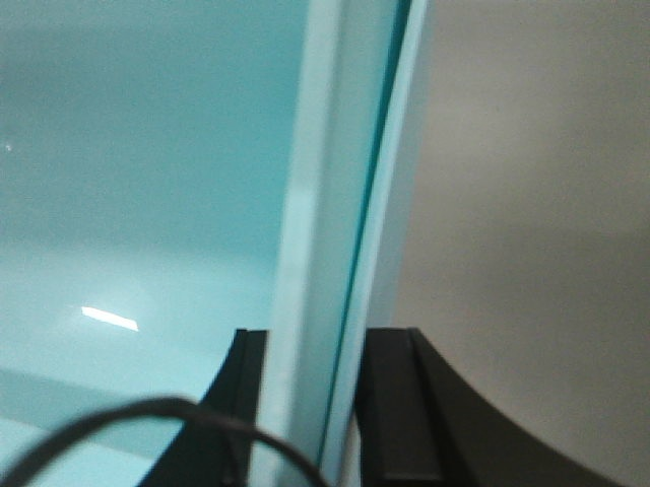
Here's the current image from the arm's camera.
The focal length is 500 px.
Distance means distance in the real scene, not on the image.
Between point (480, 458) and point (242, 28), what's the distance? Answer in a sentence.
I'd say 18.6 centimeters.

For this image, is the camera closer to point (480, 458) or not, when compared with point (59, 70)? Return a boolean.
true

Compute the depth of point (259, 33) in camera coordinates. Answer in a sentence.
Point (259, 33) sits about 20.6 centimeters away.

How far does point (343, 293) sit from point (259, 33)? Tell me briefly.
About 14.2 centimeters.

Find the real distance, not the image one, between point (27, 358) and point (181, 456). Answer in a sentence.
I get 19.0 centimeters.

